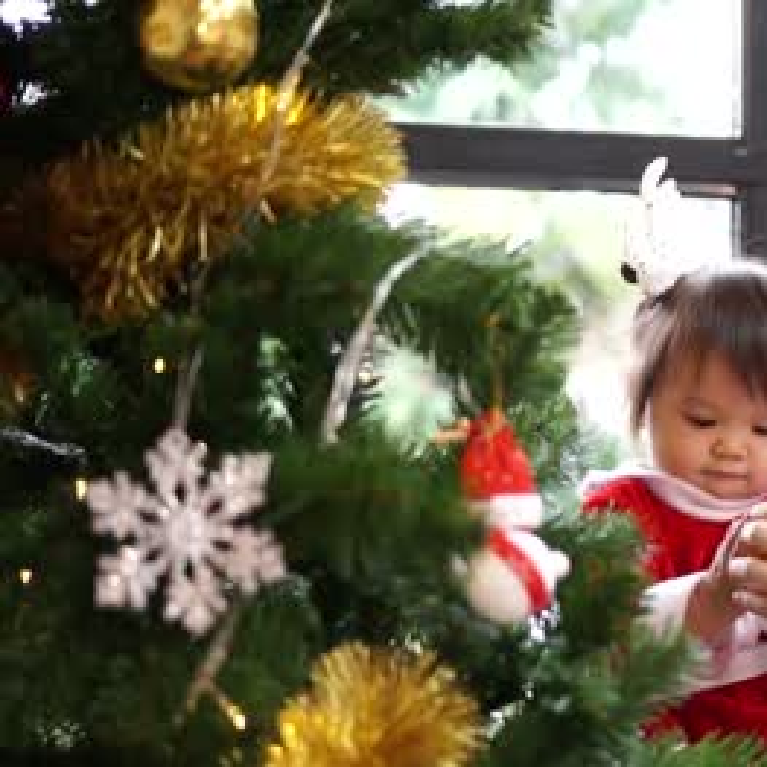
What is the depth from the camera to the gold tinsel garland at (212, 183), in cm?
95.6
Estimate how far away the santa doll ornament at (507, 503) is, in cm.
90.0
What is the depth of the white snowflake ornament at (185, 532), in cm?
86.3
